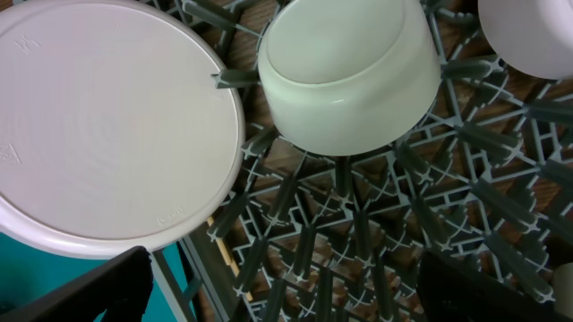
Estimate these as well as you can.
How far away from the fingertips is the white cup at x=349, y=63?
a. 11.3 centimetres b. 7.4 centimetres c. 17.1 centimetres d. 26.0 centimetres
a. 11.3 centimetres
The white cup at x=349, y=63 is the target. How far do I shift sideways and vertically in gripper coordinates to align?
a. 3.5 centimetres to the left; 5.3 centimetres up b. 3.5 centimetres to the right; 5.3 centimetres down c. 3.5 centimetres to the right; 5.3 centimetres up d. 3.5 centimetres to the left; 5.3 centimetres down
c. 3.5 centimetres to the right; 5.3 centimetres up
